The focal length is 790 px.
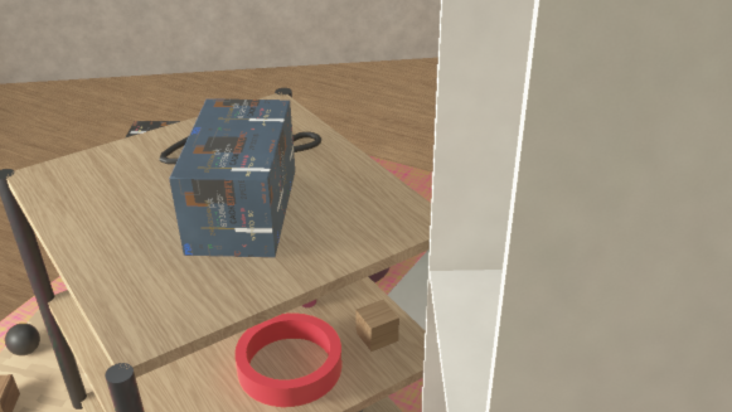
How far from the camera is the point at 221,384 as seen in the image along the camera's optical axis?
71.1 centimetres

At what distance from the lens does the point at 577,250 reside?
278 millimetres

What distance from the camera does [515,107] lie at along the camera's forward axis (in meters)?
0.522

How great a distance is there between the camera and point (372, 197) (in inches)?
27.16

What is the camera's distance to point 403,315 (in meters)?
0.784

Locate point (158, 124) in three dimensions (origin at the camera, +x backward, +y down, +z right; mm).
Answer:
(-986, -101, -257)

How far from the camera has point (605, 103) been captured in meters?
0.246

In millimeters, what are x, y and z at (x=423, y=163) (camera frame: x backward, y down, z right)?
(-2973, -160, 217)

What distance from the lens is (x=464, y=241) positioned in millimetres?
583

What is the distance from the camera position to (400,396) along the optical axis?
91.0 cm

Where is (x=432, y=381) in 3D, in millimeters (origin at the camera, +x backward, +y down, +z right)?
(-667, 148, 57)

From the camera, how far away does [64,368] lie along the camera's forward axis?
0.858 metres
